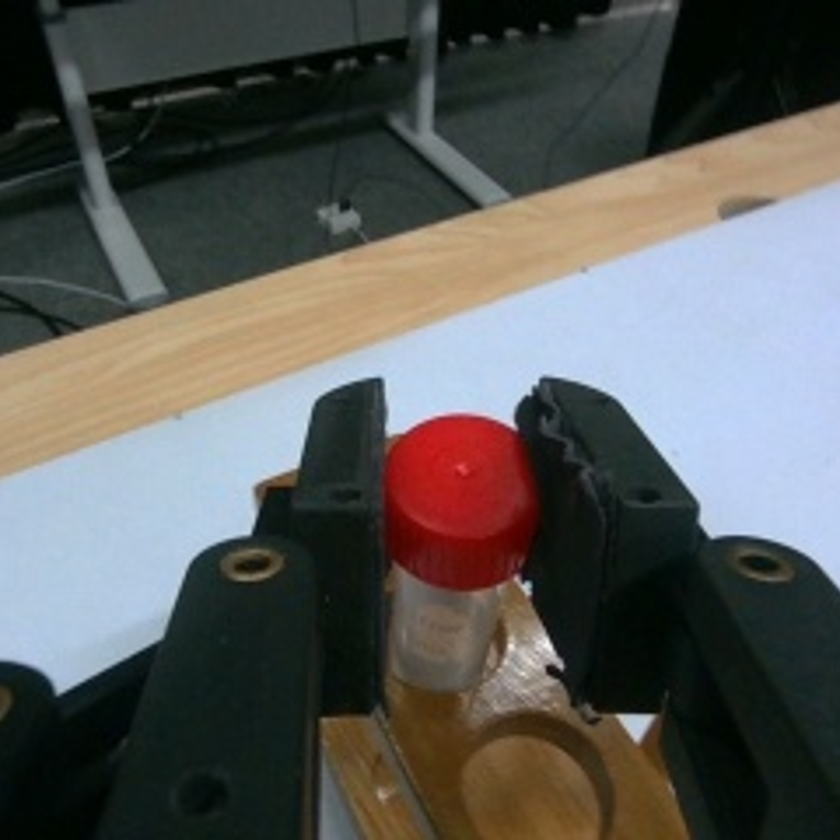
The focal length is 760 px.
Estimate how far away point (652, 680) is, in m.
0.079
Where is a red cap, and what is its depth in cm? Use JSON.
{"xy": [456, 474], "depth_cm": 9.2}
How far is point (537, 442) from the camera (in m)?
0.093
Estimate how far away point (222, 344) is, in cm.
35.0
